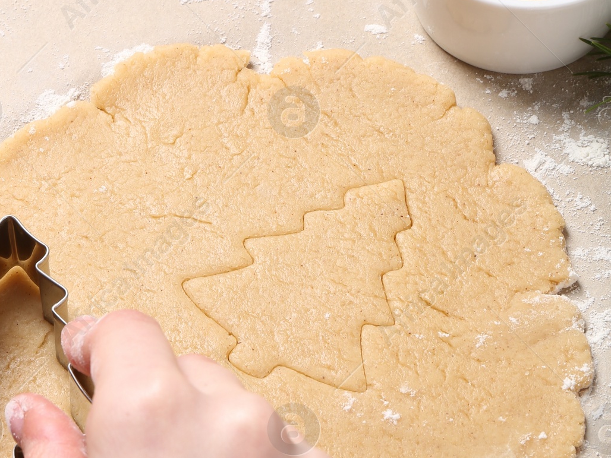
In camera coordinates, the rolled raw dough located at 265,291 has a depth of 479 mm.
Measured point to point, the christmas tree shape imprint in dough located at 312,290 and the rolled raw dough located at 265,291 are 14 mm apart.
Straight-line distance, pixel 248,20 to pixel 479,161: 91 mm.
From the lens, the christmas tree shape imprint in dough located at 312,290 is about 480 mm away.
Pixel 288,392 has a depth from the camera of 464 mm.
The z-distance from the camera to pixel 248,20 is 527 mm.
